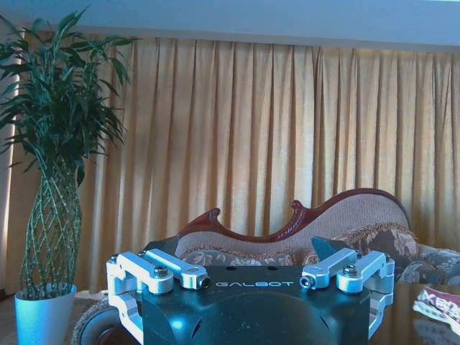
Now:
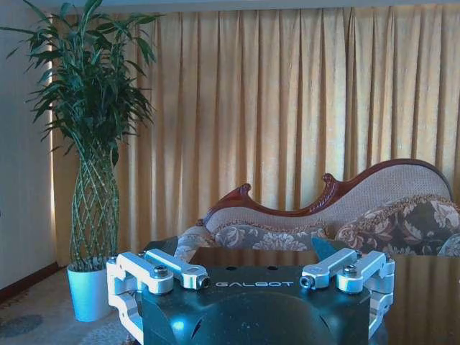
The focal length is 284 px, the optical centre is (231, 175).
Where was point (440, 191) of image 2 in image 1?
[400, 220]
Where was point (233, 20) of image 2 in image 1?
[210, 49]
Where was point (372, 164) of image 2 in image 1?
[338, 192]
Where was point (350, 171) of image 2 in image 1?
[317, 199]
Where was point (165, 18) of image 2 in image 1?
[142, 42]
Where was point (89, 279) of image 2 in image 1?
[40, 308]
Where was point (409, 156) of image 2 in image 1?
[371, 186]
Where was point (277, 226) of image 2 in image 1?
[245, 252]
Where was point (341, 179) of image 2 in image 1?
[308, 206]
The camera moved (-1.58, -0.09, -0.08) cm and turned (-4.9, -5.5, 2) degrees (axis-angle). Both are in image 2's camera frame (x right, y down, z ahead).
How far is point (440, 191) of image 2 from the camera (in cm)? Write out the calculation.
Same point in image 1: (400, 220)
Lens distortion: small
With the camera's turn undone = (400, 220) rotated by (4.9, 5.5, -2) degrees = (439, 191)
Disparity in x = 439 − 440 = -1 px, too small to triangulate
Estimated depth ≈ 179.7 cm
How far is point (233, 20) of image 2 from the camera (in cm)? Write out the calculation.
Same point in image 1: (210, 49)
Lens distortion: small
With the camera's turn undone = (210, 49) rotated by (4.9, 5.5, -2) degrees = (232, 20)
Disparity in x = 232 − 233 = -1 px, too small to triangulate
Estimated depth ≈ 244.2 cm
